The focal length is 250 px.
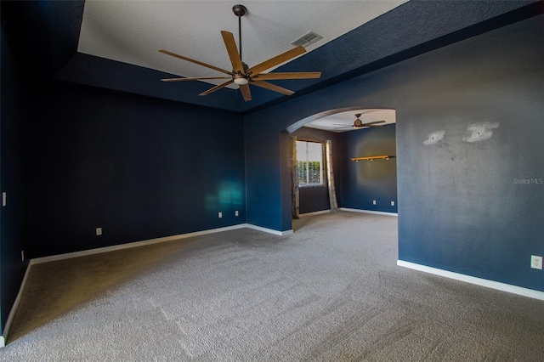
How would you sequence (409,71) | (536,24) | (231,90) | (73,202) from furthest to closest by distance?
1. (231,90)
2. (73,202)
3. (409,71)
4. (536,24)

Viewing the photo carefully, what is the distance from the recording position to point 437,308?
2307 mm

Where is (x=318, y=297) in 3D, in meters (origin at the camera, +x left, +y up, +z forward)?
(-0.47, -1.18, 2.54)

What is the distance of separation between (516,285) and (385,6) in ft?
10.6

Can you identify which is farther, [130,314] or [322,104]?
[322,104]

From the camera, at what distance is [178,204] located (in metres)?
5.11

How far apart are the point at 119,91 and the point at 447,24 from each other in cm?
459

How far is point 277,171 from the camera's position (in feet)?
17.5

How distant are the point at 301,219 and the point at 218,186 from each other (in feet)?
8.59

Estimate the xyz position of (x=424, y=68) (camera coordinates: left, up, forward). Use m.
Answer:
(-1.87, 1.38, 3.09)

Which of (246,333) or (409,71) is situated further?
(409,71)

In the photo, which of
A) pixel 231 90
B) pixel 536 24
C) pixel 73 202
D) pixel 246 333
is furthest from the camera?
pixel 231 90

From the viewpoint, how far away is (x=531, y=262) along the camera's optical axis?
2459 millimetres

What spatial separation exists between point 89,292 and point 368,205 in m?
7.58

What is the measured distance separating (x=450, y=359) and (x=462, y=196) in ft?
6.11

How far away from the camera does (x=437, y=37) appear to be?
269 centimetres

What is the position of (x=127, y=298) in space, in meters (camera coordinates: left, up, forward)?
(1.48, -1.21, 2.60)

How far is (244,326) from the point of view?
6.80ft

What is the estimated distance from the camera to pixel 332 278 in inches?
119

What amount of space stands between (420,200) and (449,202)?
0.31 meters

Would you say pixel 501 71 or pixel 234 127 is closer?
pixel 501 71

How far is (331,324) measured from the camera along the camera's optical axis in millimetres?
2078

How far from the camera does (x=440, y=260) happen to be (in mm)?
3041
